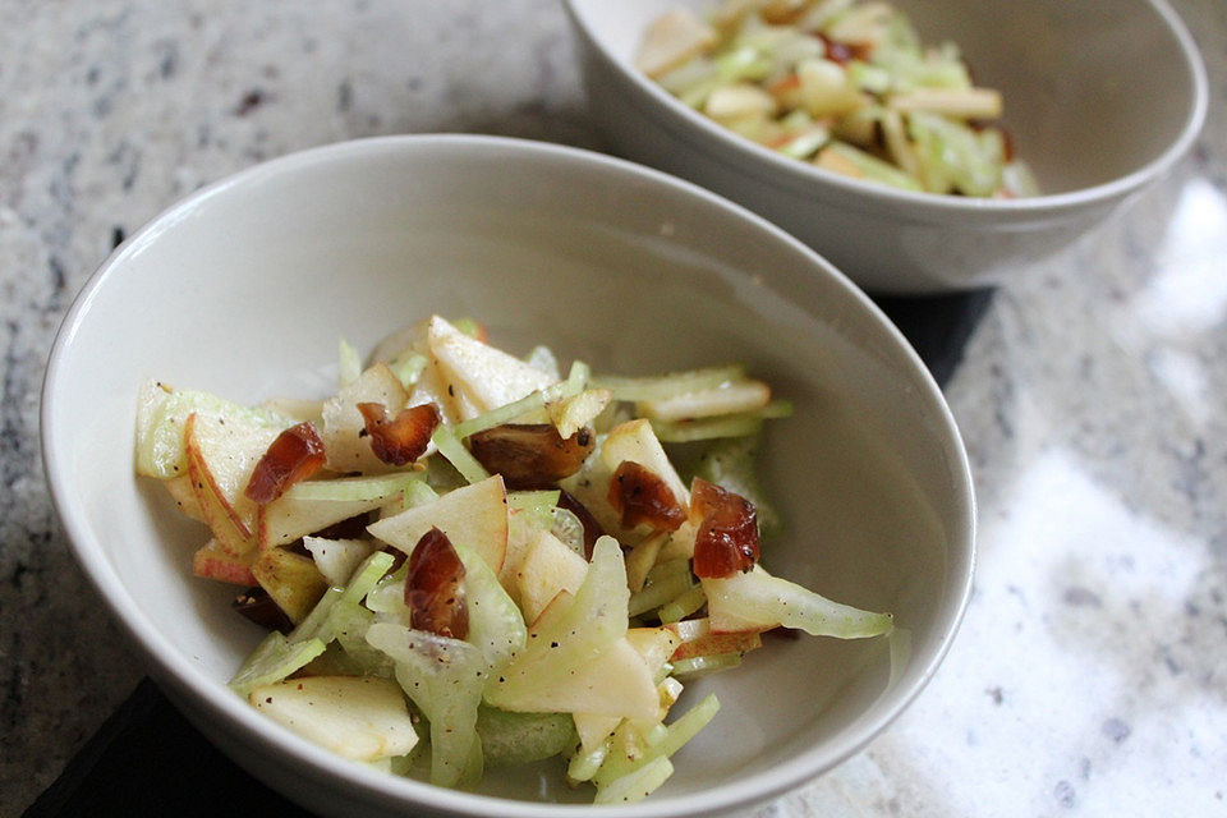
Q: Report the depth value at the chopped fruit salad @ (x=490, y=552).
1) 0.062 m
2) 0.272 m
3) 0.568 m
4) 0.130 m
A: 2
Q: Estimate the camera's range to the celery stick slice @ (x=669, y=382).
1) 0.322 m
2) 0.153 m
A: 1
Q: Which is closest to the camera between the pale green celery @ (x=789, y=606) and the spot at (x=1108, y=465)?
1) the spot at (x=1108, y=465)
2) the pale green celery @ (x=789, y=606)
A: 2
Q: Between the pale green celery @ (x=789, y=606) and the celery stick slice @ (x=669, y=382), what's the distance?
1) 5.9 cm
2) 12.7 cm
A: 1
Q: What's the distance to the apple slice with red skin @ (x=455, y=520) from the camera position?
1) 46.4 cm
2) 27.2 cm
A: 2
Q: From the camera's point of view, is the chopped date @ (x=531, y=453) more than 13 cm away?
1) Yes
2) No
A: 1
